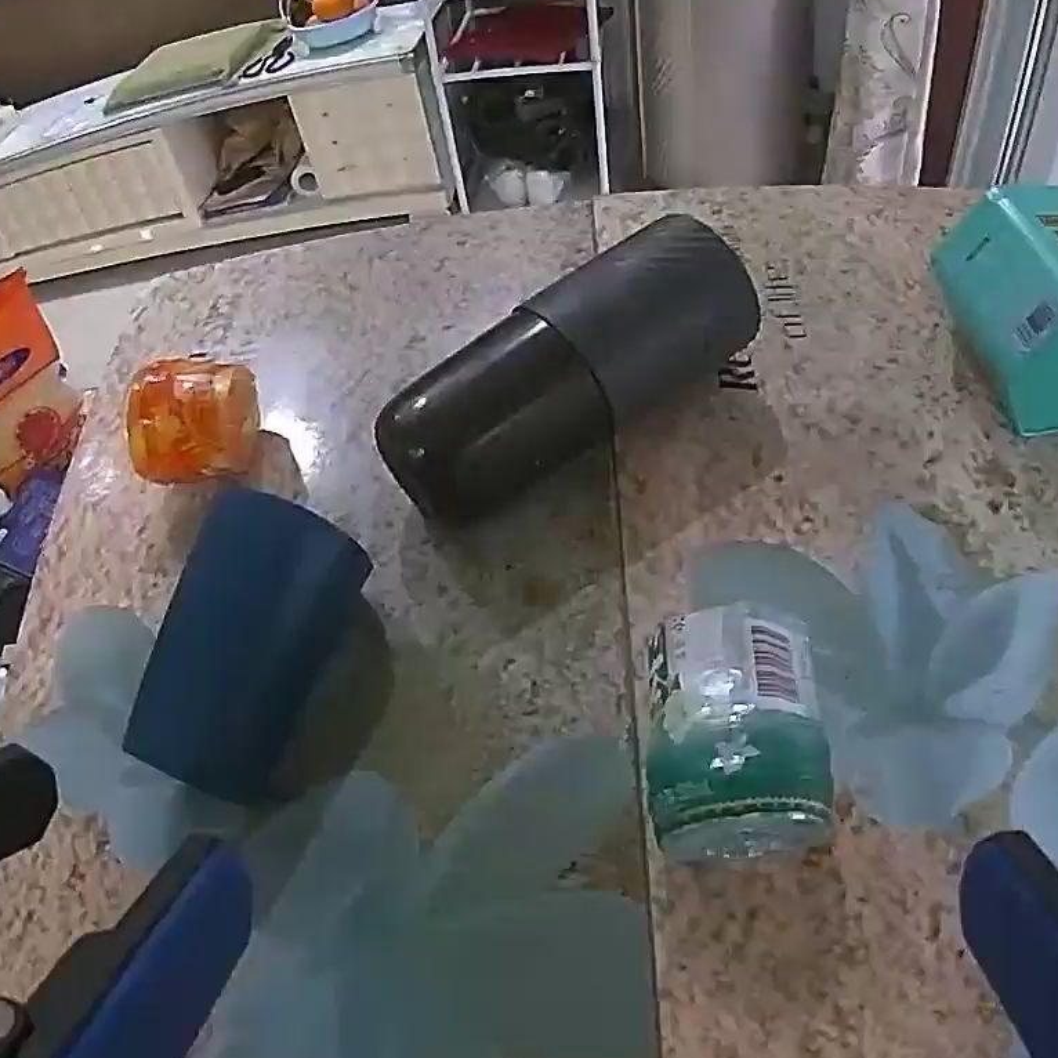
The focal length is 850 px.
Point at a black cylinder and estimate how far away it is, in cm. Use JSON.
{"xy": [652, 311], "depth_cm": 35.8}
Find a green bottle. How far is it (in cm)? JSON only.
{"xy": [736, 772], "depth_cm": 25.8}
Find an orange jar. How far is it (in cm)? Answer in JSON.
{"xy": [191, 410], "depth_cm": 36.9}
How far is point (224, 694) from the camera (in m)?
0.30
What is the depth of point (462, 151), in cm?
157.4
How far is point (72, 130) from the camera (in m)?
1.39
